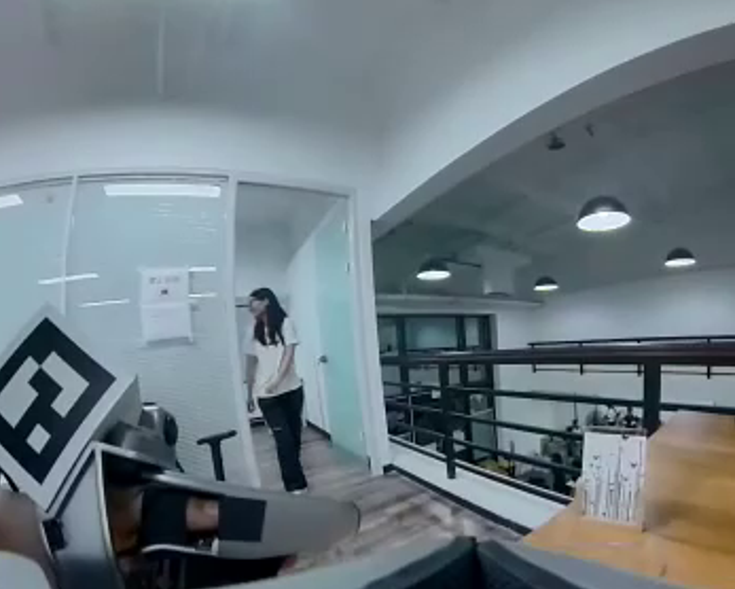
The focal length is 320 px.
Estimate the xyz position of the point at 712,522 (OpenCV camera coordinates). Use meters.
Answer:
(0.453, 0.287, 0.189)

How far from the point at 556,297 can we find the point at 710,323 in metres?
3.039

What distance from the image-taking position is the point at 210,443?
147.1cm

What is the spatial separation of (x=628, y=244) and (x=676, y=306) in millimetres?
1451

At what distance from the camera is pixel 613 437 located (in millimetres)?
320

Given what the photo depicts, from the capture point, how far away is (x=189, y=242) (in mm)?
2302

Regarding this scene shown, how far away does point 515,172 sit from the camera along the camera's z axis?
372.3cm

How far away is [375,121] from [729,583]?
3481 mm

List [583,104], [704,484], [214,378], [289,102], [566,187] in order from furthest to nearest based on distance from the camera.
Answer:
[566,187]
[289,102]
[214,378]
[583,104]
[704,484]

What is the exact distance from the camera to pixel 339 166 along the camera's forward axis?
2.833 m

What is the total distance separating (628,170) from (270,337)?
4406mm

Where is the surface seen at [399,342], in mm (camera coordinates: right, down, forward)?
(511, 779, 5345)

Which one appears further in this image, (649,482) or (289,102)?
(289,102)

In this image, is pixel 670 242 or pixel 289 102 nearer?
pixel 289 102

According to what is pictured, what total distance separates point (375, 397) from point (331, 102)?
2.556 m

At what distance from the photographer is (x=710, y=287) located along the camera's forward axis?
11.673 feet

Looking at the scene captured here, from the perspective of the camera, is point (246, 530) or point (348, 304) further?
point (348, 304)

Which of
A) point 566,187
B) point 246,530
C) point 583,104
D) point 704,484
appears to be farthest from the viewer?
point 566,187

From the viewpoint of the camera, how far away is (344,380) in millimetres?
2878

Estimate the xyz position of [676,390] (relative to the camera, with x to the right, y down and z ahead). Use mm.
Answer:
(5523, 1464, 3847)

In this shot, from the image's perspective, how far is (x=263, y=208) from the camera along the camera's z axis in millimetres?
2962

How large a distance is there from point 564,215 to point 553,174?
113.6 centimetres

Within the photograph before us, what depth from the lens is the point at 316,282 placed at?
346.5 cm
